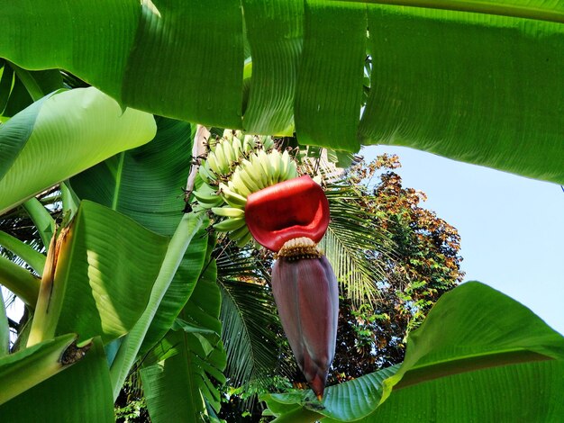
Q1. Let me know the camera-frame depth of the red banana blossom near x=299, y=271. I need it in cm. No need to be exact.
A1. 178cm

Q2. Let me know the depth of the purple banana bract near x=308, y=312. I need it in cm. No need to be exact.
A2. 171cm

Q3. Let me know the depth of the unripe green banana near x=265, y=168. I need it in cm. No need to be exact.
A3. 208cm

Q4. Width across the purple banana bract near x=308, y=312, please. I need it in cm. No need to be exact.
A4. 11cm

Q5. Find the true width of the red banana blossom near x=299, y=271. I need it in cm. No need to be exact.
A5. 12cm

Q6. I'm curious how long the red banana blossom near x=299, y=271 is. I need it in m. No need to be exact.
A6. 0.44m

